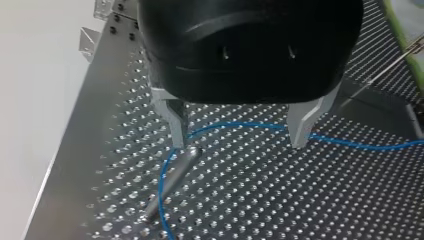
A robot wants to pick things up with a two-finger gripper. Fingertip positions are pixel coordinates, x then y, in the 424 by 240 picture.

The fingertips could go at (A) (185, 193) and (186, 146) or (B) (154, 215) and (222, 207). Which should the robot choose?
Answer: A

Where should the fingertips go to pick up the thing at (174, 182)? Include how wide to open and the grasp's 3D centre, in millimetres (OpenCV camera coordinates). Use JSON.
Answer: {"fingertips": [[164, 170], [203, 170]], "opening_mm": 34, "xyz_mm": [-26, 34, 250]}

